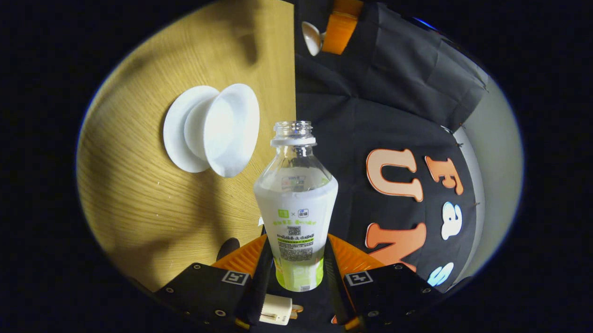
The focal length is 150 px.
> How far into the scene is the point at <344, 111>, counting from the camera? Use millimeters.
633 mm
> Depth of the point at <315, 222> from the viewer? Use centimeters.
8.6 cm
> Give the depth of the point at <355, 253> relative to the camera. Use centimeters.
9.1 cm
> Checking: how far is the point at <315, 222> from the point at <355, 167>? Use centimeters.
51.0 cm
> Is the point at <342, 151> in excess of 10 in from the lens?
Yes
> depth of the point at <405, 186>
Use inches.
19.4 in
